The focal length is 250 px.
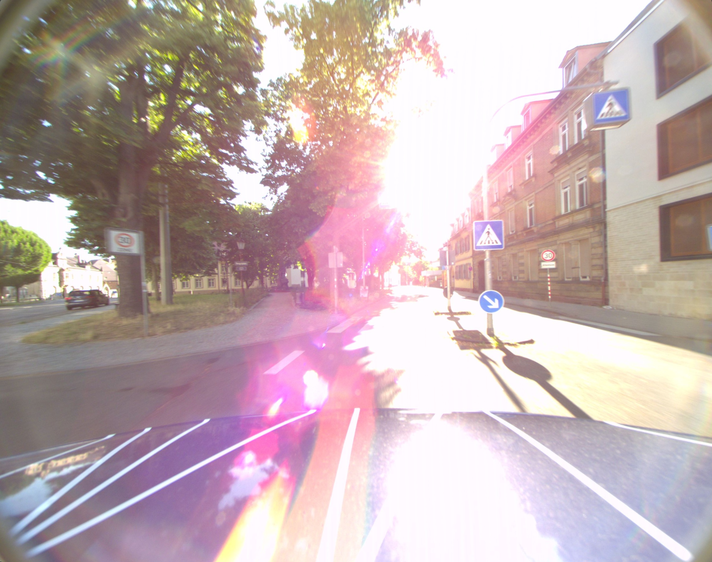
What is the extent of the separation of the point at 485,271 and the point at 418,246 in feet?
46.1

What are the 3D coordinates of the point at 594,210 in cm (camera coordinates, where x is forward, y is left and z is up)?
(1212, -1147, 356)

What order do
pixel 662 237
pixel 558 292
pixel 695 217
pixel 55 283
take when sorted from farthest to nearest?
pixel 55 283 → pixel 558 292 → pixel 662 237 → pixel 695 217

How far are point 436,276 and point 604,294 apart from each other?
43752mm

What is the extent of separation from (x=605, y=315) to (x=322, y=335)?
11.6m

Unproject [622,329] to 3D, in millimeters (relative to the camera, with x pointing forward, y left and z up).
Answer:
(7815, -8287, -1425)

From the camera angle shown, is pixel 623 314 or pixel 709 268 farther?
pixel 623 314

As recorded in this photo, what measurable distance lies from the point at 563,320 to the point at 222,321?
13103 millimetres

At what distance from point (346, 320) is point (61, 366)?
8462mm

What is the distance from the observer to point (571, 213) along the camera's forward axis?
528 inches

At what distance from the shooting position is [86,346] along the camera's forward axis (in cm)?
665

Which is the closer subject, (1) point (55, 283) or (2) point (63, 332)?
(2) point (63, 332)

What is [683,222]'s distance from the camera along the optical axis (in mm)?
8751

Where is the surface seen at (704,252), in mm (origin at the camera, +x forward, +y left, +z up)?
(8187, -11358, 1034)

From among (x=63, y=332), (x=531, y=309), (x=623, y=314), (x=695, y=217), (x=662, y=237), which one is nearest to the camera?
(x=63, y=332)

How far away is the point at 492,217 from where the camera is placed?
77.2ft

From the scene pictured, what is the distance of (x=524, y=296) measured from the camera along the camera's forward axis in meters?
18.4

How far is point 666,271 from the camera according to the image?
9.13 meters

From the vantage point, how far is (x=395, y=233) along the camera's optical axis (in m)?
24.7

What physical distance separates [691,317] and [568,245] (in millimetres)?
6701

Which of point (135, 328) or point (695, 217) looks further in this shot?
point (695, 217)

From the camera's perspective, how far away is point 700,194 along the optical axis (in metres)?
8.09

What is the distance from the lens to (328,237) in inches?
631
